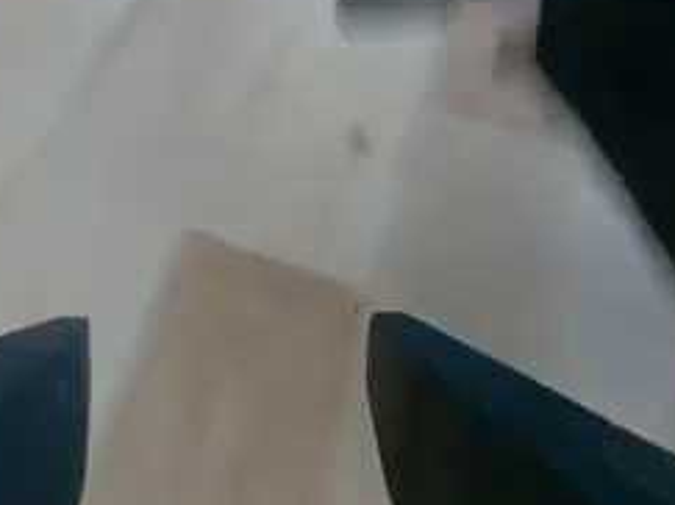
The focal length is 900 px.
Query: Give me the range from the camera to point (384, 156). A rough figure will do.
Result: 26 centimeters
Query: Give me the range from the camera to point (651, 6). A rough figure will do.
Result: 16 centimeters
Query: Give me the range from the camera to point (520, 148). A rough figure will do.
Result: 28 centimeters
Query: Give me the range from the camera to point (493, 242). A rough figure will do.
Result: 25 centimeters
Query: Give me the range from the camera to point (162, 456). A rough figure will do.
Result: 18 centimeters
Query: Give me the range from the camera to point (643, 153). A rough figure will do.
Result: 19 centimeters
